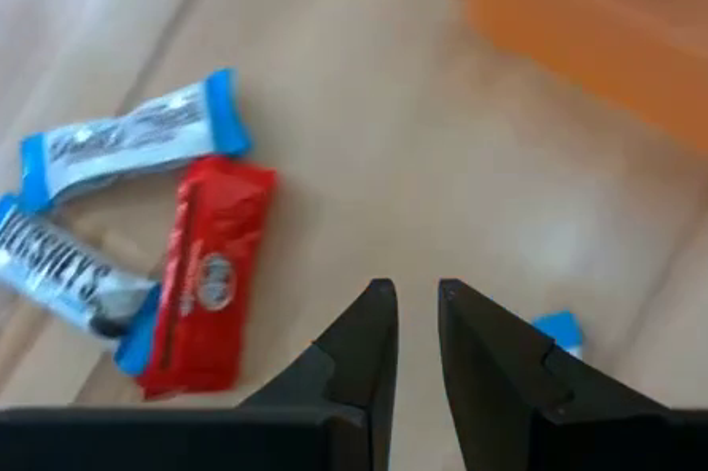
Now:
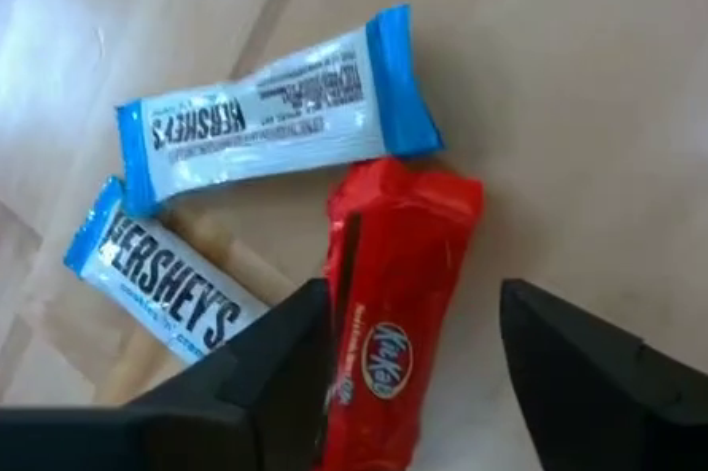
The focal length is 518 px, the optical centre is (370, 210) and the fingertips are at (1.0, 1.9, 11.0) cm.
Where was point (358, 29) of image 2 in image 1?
[203, 79]
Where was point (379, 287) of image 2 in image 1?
[211, 228]
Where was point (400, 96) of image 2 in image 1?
[225, 118]
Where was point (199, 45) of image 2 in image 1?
[91, 96]
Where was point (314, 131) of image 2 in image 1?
[169, 140]
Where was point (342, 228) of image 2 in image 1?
[187, 193]
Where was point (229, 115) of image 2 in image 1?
[112, 135]
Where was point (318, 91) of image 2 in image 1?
[174, 117]
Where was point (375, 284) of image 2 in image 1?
[208, 226]
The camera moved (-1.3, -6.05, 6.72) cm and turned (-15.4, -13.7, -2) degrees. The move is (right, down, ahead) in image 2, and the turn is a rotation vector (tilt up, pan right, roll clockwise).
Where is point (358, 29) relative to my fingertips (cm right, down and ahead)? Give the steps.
Match in image 1: (203, 79)
Lens distortion: small
With the camera's turn undone = (203, 79) rotated by (15.4, 13.7, 2) degrees = (329, -78)
Parallax in y = -78 - 29 = -107 px
Pixels from centre = -78 - 210 = -288 px
Depth = (focal length * move down - pixels from centre * move ahead) / parallax = (518 * (-6.05) - (-288) * 6.72) / (-107) = (-3133.9 - (-1935.36)) / (-107) = -1198.54 / (-107) = 11.2 cm
Right of the camera = (x - centre x) * depth / focal length = (358 - 370) * 11.2 / 518 = -0.3 cm
Down from the camera = (y - centre y) * depth / focal length = (29 - 210) * 11.2 / 518 = -3.9 cm
Offset = (right, down, depth) - fingertips = (-0.3, -3.9, 11.2) - (1.0, 1.9, 11.0) = (-1.3, -5.8, 0.2) cm
Between the fingers? no
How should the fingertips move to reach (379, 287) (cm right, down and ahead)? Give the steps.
Match in image 1: (211, 228)
Lens distortion: small
With the camera's turn undone = (211, 228) rotated by (15.4, 13.7, 2) degrees = (340, 85)
Parallax in y = 85 - 287 = -202 px
Pixels from centre = 85 - 210 = -125 px
Depth = (focal length * move down - pixels from centre * move ahead) / parallax = (518 * (-6.05) - (-125) * 6.72) / (-202) = (-3133.9 - (-840)) / (-202) = -2293.9 / (-202) = 11.4 cm
Right of the camera = (x - centre x) * depth / focal length = (379 - 370) * 11.4 / 518 = 0.2 cm
Down from the camera = (y - centre y) * depth / focal length = (287 - 210) * 11.4 / 518 = 1.7 cm
Offset = (right, down, depth) - fingertips = (0.2, 1.7, 11.4) - (1.0, 1.9, 11.0) = (-0.8, -0.2, 0.4) cm
Between the fingers? yes
